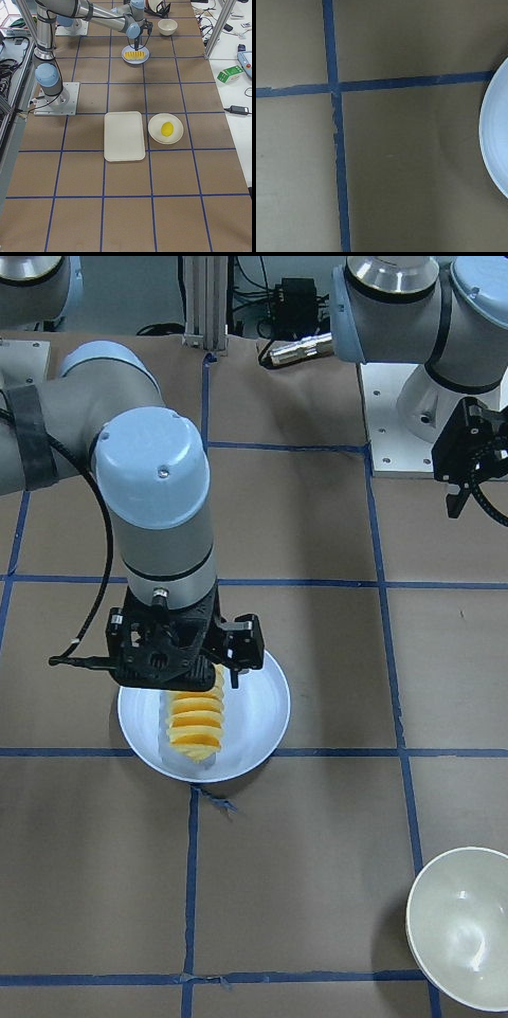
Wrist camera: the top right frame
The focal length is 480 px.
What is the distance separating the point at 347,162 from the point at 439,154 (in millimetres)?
95

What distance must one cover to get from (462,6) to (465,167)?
16.2cm

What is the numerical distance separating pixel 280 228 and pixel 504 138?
0.25 meters

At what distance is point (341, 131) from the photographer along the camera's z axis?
19.26 inches

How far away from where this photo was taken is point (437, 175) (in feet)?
1.67

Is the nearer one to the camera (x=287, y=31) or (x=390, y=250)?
(x=287, y=31)

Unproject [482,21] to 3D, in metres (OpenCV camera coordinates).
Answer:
(0.098, -0.103, 0.495)

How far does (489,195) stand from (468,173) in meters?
0.03

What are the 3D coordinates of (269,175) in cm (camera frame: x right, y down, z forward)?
(-11.5, 5.1, 48.5)

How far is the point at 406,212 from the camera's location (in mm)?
509

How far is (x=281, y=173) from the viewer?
1.595ft

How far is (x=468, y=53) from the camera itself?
49.7cm

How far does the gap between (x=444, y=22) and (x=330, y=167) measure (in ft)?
0.60

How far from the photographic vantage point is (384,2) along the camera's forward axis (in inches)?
18.85

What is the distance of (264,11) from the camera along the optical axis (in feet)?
1.52

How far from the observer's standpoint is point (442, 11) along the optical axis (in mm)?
488

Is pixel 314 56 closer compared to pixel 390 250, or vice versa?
pixel 314 56

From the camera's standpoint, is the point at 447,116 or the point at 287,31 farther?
the point at 447,116

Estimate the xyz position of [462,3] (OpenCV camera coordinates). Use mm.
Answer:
(78, -120, 490)

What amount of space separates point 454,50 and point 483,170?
0.13 meters

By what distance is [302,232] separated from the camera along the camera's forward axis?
0.50 m
